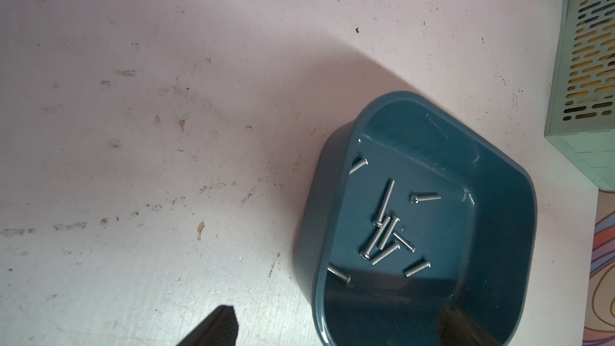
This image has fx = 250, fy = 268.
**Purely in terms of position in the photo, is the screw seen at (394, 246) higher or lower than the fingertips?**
higher

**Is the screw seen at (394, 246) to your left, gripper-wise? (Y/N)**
N

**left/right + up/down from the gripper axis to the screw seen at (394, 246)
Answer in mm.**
right by 57; down by 70

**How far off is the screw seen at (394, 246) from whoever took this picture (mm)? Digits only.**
235

